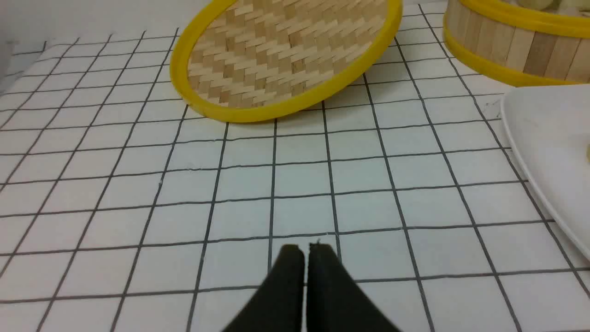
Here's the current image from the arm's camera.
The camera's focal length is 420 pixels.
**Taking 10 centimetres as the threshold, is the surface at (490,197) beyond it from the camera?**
Yes

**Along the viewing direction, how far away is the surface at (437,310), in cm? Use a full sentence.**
Along the camera's viewing axis, the surface at (437,310) is 24.5 centimetres out.

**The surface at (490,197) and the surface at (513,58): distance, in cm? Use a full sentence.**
The real-world distance between the surface at (490,197) and the surface at (513,58) is approximately 16.7 centimetres.

